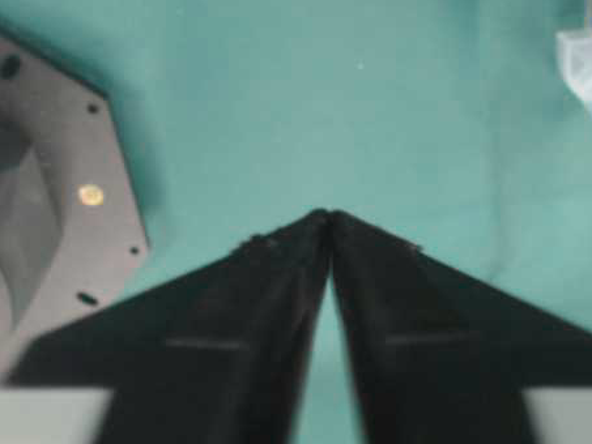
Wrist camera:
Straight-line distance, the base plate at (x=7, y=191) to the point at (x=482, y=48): 24 centimetres.
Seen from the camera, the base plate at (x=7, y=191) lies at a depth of 40 centimetres.
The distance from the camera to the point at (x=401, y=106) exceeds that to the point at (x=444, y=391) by 32 centimetres.
